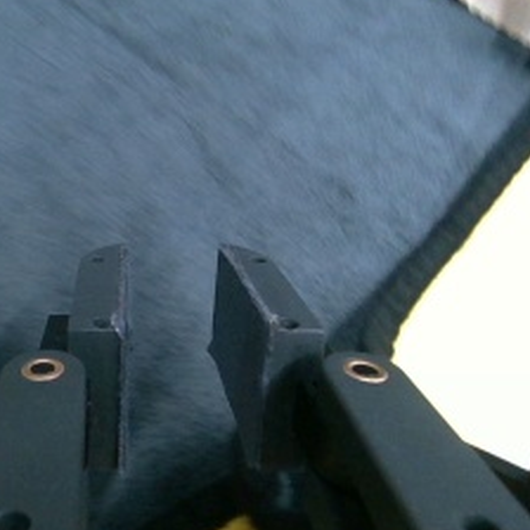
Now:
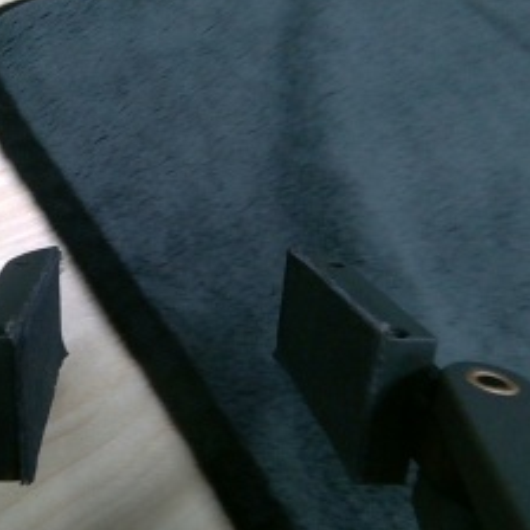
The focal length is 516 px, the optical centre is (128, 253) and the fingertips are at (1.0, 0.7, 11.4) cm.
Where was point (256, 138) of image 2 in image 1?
out of view
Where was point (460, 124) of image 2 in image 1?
[98, 168]
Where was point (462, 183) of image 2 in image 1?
[99, 234]
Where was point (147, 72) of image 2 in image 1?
out of view
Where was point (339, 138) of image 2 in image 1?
out of view
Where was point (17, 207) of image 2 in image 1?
out of view
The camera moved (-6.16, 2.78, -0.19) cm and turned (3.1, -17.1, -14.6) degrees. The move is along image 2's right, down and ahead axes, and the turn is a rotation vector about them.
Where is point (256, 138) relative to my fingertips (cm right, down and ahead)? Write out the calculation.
Match in image 1: out of view, so can't triangulate
Depth ≈ 15.4 cm
Right of the camera = (x - centre x) × depth / focal length = (256 - 128) × 15.4 / 516 = 3.8 cm
Down from the camera = (y - centre y) × depth / focal length = (138 - 253) × 15.4 / 516 = -3.4 cm
From the fingertips = (right, down, depth) - fingertips = (3.8, -3.4, 15.4) - (1.0, 0.7, 11.4) = (2.8, -4.1, 4.0) cm
Between the fingers? no
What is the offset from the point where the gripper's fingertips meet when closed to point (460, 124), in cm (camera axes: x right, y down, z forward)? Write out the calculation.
Match in image 1: (98, 168)
Lens distortion: small
With the camera's turn undone = (98, 168) rotated by (-3.1, 17.1, 14.6) degrees = (272, 209)
Shift in x = 272 - 460 = -188 px
Pixels from centre = 272 - 128 = 144 px
Depth = (focal length × move right - pixels from centre × move ahead) / shift = (516 × (-6.16) - 144 × (-0.19)) / (-188) = (-3178.56 - (-27.36)) / (-188) = -3151.2 / (-188) = 16.8 cm
Right of the camera = (x - centre x) × depth / focal length = (460 - 128) × 16.8 / 516 = 10.8 cm
Down from the camera = (y - centre y) × depth / focal length = (124 - 253) × 16.8 / 516 = -4.2 cm
From the fingertips = (right, down, depth) - fingertips = (10.8, -4.2, 16.8) - (1.0, 0.7, 11.4) = (9.8, -4.9, 5.4) cm
Between the fingers? no
